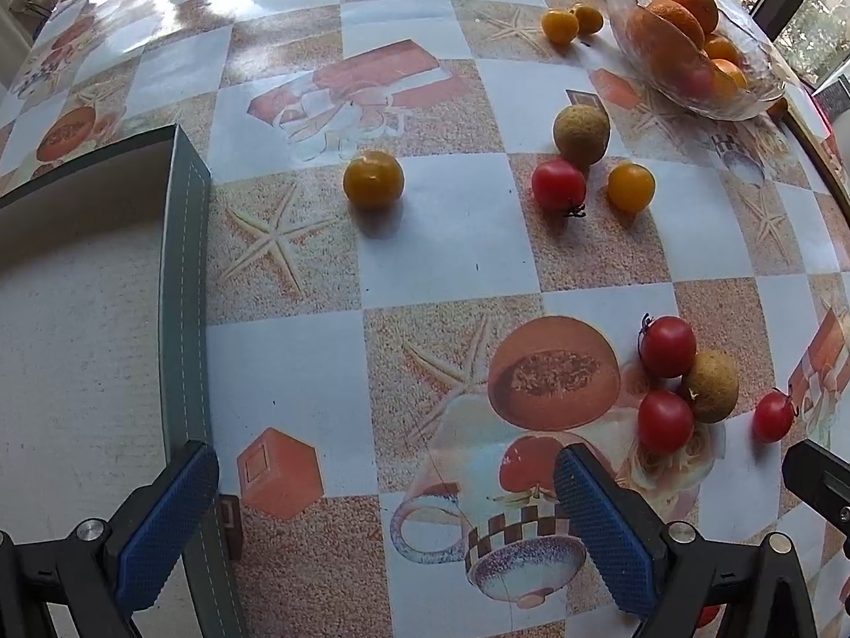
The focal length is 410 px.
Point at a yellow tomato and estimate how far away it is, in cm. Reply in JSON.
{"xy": [374, 180], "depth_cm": 13.8}
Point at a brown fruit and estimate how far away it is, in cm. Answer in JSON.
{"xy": [709, 387], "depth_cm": 11.1}
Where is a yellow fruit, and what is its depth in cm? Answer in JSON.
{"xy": [560, 25], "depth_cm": 16.2}
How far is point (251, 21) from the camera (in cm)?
18.5
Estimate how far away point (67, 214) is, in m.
0.150
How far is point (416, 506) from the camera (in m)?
0.127
